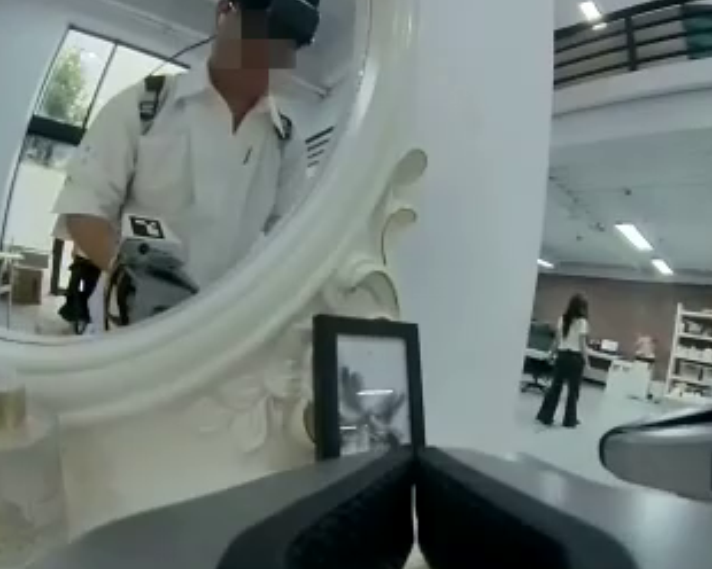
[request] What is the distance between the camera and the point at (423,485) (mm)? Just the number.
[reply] 97
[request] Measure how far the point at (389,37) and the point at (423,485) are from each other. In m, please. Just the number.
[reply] 0.370
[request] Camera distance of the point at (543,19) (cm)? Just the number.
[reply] 57.3
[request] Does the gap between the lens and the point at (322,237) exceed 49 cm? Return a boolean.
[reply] false
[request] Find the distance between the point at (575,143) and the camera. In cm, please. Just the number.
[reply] 226.2
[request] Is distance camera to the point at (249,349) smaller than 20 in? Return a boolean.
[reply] true
